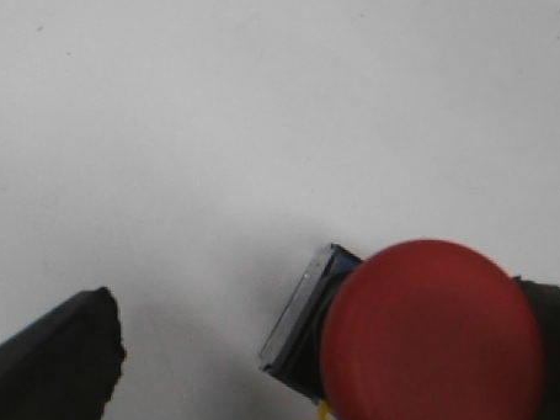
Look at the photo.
[INFO] farther target (the white desk located at (x=224, y=79), the red button located at (x=430, y=359)): white desk
[INFO] farther target (point (x=547, y=381), point (x=244, y=62)): point (x=244, y=62)
[INFO] farther target (point (x=538, y=136), point (x=446, y=294)): point (x=538, y=136)
[INFO] farther target (point (x=46, y=411), point (x=502, y=14)): point (x=502, y=14)
[INFO] point (x=472, y=245) distance to camera (m): 0.184
